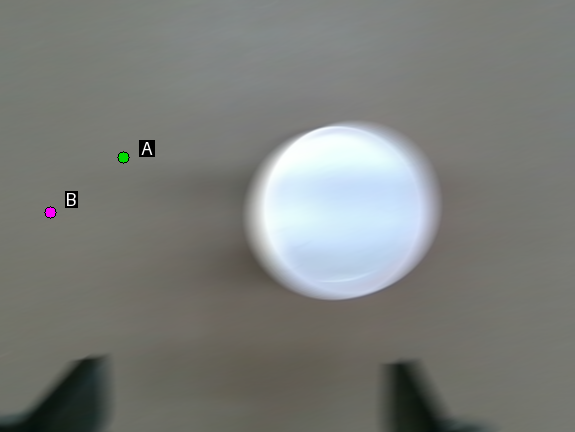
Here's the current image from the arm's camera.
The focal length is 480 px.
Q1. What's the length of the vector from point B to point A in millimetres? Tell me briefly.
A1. About 103 mm.

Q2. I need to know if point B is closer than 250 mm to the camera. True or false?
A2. False

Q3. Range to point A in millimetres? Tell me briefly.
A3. 505 mm or so.

